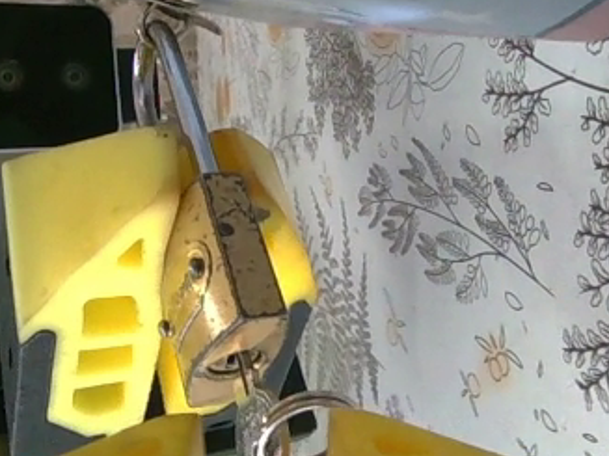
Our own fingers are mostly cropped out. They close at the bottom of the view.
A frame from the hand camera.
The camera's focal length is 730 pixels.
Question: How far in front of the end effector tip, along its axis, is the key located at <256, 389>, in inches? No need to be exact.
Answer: 1 in

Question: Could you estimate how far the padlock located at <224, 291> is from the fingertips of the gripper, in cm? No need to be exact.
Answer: 2 cm

